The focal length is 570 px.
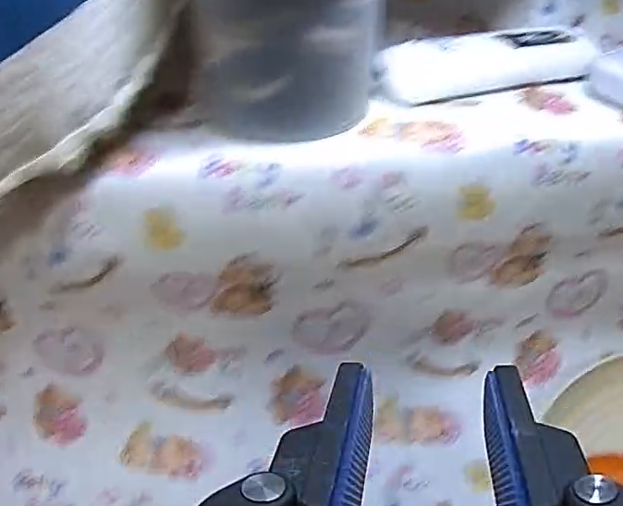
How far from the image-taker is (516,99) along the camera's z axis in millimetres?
261

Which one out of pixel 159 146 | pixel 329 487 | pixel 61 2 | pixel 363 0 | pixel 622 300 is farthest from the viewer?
pixel 622 300

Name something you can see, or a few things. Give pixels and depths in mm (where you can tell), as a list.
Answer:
- plate (610,389): 270 mm
- clear lidded tub (277,15)
- white remote (485,66): 262 mm

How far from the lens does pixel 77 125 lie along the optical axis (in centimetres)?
19.1

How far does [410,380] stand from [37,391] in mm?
200

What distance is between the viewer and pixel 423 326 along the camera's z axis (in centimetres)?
27.9

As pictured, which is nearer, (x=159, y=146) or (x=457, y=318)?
(x=159, y=146)

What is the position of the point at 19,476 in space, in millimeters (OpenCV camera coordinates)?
(-164, 119, 264)

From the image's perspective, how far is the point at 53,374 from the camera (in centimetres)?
26.8

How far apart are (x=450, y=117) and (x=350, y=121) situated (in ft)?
0.15

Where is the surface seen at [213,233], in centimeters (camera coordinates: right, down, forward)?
(-4.1, -0.8, 23.1)

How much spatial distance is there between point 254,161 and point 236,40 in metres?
0.05

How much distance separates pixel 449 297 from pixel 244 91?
0.14 metres

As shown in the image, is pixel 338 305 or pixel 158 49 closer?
pixel 158 49

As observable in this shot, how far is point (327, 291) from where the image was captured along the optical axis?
0.26 meters

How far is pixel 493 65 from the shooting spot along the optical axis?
263 millimetres

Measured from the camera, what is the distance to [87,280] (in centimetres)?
23.8

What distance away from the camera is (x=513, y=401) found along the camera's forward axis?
98mm
